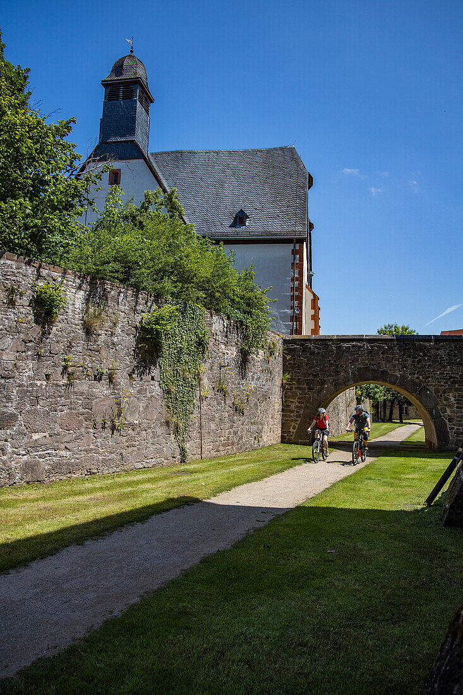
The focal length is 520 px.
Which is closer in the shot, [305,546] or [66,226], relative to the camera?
[305,546]

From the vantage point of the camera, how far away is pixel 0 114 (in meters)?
10.2

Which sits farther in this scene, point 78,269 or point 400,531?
point 78,269

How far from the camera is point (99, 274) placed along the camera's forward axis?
10969 mm

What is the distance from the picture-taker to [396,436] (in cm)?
2891

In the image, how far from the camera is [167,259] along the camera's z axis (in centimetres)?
1271

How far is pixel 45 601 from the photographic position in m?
3.89

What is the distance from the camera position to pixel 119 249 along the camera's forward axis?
1152cm

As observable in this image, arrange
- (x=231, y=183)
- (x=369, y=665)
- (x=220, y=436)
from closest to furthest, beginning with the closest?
(x=369, y=665) → (x=220, y=436) → (x=231, y=183)

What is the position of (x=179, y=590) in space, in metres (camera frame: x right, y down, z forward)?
(-0.41, 1.91, 4.04)

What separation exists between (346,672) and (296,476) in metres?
8.49

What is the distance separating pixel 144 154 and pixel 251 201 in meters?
6.25

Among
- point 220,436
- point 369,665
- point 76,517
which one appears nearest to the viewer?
point 369,665

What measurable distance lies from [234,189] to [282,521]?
2564 centimetres

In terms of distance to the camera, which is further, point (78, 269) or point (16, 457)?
point (78, 269)

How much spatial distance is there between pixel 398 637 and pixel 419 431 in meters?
34.7

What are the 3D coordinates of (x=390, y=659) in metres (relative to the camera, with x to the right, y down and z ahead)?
(0.91, 1.80, 2.96)

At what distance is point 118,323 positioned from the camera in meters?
10.6

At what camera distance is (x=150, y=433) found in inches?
450

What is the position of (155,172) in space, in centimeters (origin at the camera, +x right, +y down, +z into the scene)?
(-399, -923, 2714)

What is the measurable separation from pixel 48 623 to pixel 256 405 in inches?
527

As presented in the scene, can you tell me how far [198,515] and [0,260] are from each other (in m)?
5.15

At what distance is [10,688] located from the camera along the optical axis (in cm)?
266
